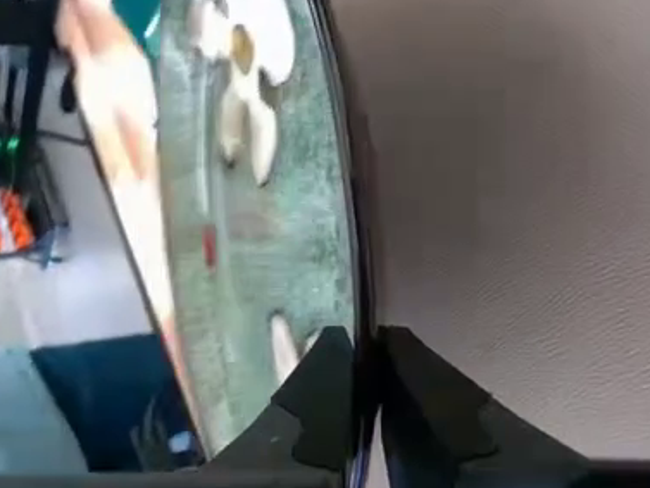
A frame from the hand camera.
Out of pixel <61, 199> and pixel <419, 9>, closest to the camera is pixel <419, 9>.
Pixel <128, 157> sits 38.7 cm from the camera.
Comparing pixel <85, 206> with pixel <33, 299>, the nearer to the camera is pixel <85, 206>.
The depth of pixel <542, 307> is 18.3 cm.
Pixel <542, 307> and pixel <61, 199> are 295.0 cm apart.
The distance between the camera and pixel <587, 230> comes out to 16.7 cm.
Measured point to point, pixel <128, 157> and pixel <587, 230> are 31.2 cm apart.
